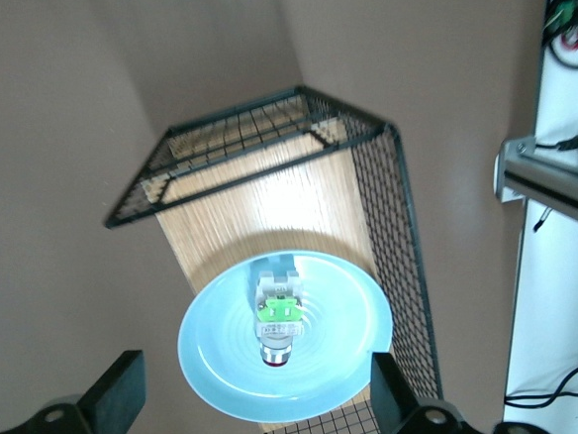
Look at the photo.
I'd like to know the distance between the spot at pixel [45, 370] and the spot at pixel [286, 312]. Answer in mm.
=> Roughly 415 mm.
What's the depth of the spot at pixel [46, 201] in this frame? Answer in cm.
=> Somewhere near 42.1 cm.
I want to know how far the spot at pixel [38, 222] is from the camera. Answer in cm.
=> About 42.8 cm from the camera.
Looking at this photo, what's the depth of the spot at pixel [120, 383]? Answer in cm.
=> Estimated at 12.5 cm.
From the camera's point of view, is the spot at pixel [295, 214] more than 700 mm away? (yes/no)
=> No.
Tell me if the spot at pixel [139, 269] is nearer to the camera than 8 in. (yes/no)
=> No.
